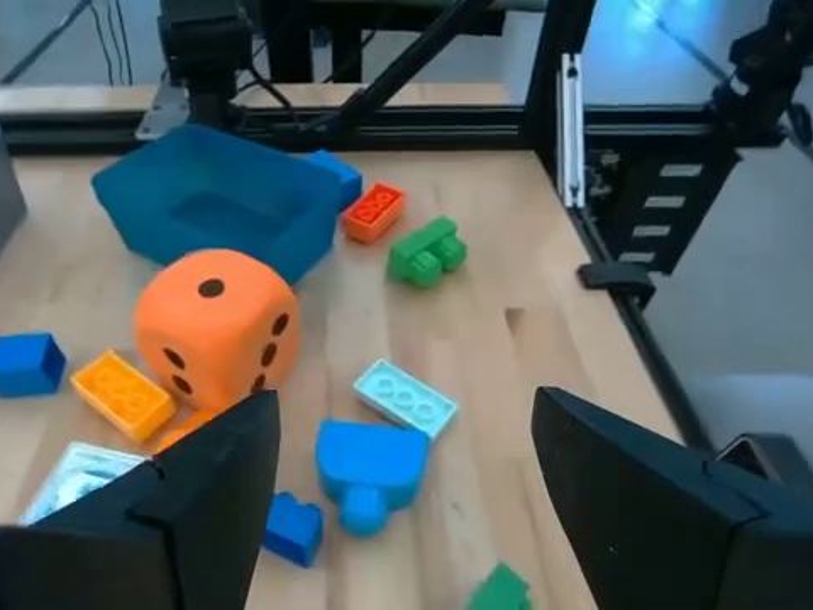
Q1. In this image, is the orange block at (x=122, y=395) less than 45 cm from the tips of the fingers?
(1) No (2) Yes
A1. (2) Yes

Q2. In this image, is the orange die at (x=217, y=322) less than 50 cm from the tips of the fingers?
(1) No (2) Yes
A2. (2) Yes

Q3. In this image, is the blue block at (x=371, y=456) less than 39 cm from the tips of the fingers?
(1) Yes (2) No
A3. (1) Yes

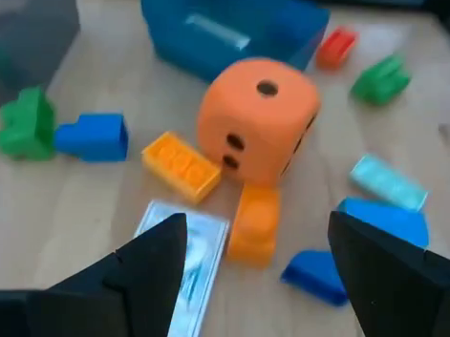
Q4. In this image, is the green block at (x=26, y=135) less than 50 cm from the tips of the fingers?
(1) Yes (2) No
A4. (1) Yes

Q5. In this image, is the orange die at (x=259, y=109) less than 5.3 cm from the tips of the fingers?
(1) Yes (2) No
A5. (2) No

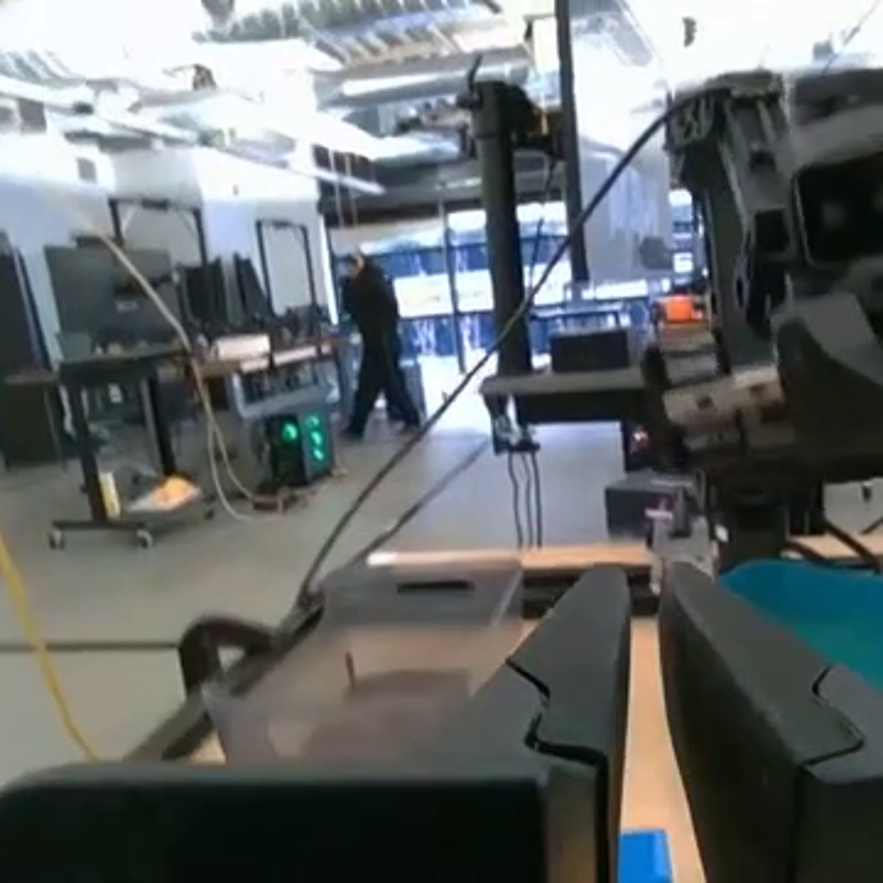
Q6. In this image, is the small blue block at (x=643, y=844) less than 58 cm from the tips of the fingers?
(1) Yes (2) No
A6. (1) Yes

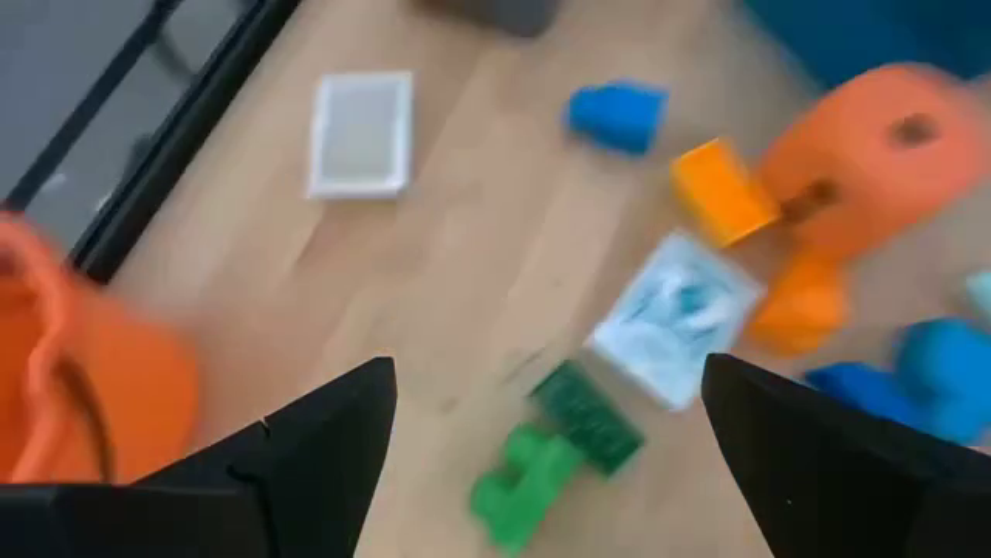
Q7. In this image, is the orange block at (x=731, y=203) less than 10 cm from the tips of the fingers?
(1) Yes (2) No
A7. (2) No

